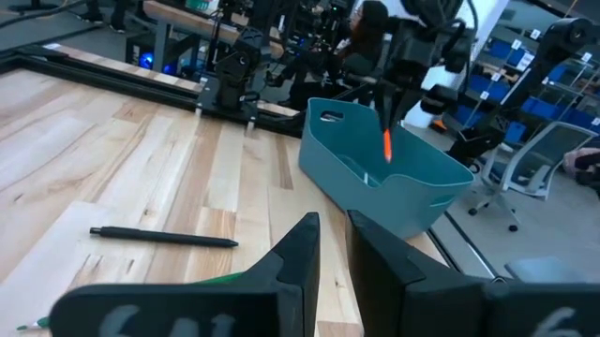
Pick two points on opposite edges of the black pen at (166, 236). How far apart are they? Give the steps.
Physical size ≈ 14.6 cm
Edge pixels: (90, 230), (237, 243)
Size in pixels = √((237 - 90)² + (243 - 230)²) = 148 px
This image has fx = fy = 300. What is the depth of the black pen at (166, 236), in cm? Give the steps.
Depth = focal length · physical size / size in pixels = 300 · 14.6 / 148 = 29.6 cm
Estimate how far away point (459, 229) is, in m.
2.473
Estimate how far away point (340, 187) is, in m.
0.469
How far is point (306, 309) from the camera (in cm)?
6.0
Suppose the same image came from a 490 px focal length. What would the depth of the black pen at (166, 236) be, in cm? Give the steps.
Depth = focal length · physical size / size in pixels = 490 · 14.6 / 148 = 48.3 cm
